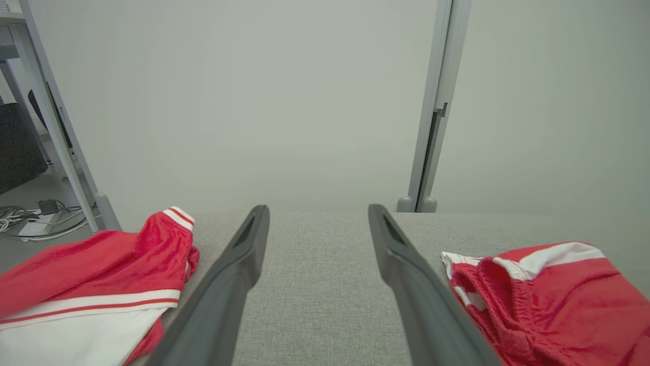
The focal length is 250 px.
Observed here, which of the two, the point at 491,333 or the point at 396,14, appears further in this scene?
the point at 396,14

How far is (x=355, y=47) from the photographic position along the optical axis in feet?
1.88

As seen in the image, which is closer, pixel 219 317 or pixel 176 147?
pixel 219 317

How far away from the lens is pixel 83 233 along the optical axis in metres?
0.97

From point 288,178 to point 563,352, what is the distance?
653mm

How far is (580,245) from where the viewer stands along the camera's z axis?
0.792ft

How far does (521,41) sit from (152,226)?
0.80 metres

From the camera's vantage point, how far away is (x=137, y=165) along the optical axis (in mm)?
727

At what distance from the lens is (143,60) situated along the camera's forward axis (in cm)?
59.5

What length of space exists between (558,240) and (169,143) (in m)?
0.87

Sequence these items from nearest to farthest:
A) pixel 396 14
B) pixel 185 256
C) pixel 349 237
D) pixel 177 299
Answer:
1. pixel 177 299
2. pixel 185 256
3. pixel 349 237
4. pixel 396 14

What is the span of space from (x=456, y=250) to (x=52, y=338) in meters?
0.41

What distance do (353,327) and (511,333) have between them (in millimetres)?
120

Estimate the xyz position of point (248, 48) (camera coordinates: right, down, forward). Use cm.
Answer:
(-18.2, -35.0, 58.2)

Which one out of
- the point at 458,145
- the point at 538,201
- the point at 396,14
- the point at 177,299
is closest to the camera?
the point at 177,299

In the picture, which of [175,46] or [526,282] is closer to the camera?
[526,282]

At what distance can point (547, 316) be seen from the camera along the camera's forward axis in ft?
0.63

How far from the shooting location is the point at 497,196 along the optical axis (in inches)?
28.73

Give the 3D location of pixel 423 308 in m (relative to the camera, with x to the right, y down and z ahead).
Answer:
(0.026, 0.029, 0.065)

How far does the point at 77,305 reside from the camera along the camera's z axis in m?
0.21

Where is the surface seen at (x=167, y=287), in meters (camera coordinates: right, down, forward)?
(-0.155, 0.089, 0.241)

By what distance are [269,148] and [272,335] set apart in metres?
0.55

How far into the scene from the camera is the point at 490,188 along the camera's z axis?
0.72 metres
